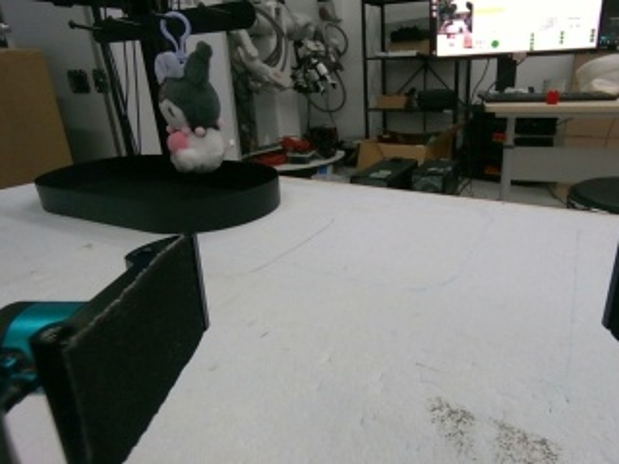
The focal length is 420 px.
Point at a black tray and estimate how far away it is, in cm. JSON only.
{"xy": [233, 196], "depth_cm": 37.5}
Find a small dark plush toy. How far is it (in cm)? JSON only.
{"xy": [190, 101], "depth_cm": 42.1}
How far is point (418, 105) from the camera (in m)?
3.045
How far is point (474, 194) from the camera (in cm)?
256.4
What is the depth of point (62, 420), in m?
0.054
